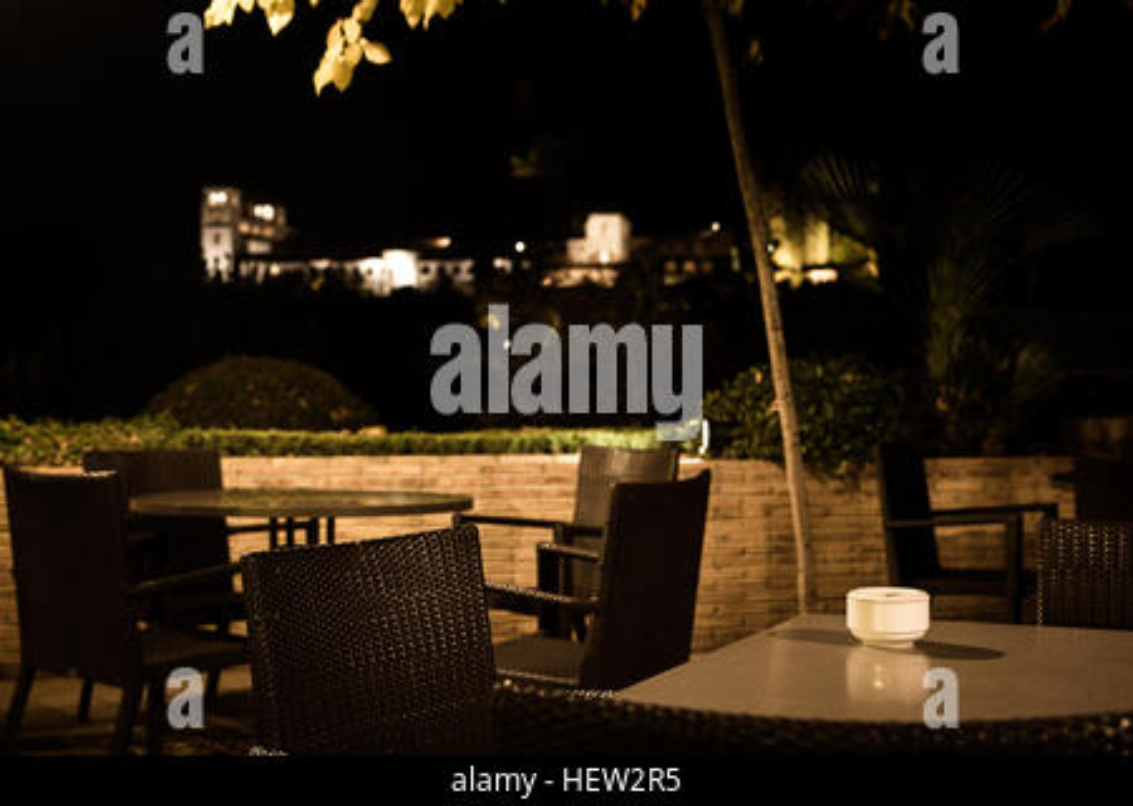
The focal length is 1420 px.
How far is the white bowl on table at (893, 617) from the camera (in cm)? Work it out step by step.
Edge pixels: (845, 617), (931, 617)
Real size ≈ 13.9 cm
Size in the image = 931 − 845 = 86 px
Distance = focal length × real size / size in the image = 1420 × 13.9 / 86 = 229.5 cm
